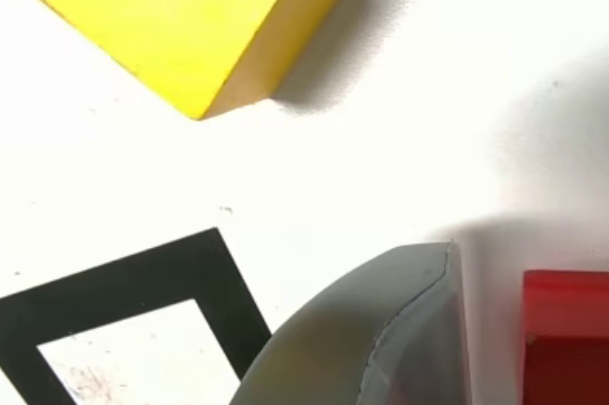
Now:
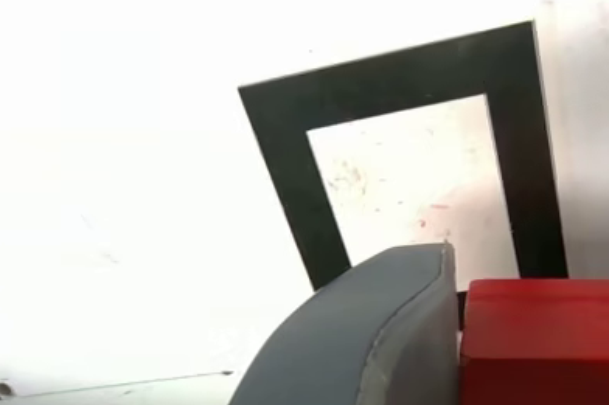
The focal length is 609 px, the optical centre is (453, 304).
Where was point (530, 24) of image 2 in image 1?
[214, 230]
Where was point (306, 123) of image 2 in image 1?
[35, 339]
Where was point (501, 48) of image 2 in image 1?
[194, 255]
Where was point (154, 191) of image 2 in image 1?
out of view
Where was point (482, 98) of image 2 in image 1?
[192, 302]
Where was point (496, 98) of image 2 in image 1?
[206, 301]
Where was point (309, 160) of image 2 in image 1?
[49, 372]
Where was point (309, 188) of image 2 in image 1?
[57, 398]
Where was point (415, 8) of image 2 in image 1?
[101, 227]
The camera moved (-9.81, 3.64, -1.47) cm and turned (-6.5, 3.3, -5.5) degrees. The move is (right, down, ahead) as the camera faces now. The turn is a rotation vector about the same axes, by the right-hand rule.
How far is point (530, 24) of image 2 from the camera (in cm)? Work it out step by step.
Same point in image 1: (214, 230)
Lens distortion: small
Without the rotation = (214, 230) rotated by (6.5, -3.3, 5.5) degrees = (179, 130)
Shift in x = 179 - 530 = -351 px
Pixels from centre = 179 - 453 = -274 px
Depth = (focal length * move right - pixels from centre * move ahead) / shift = (609 * (-9.81) - (-274) * (-1.47)) / (-351) = (-5974.29 - 402.78) / (-351) = -6377.07 / (-351) = 18.2 cm
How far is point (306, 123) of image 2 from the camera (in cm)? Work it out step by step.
Same point in image 1: (35, 339)
Lens distortion: small
Without the rotation = (35, 339) rotated by (6.5, -3.3, 5.5) degrees = (-19, 226)
Shift in x = -19 - 306 = -325 px
Pixels from centre = -19 - 453 = -472 px
Depth = (focal length * move right - pixels from centre * move ahead) / shift = (609 * (-9.81) - (-472) * (-1.47)) / (-325) = (-5974.29 - 693.84) / (-325) = -6668.13 / (-325) = 20.5 cm
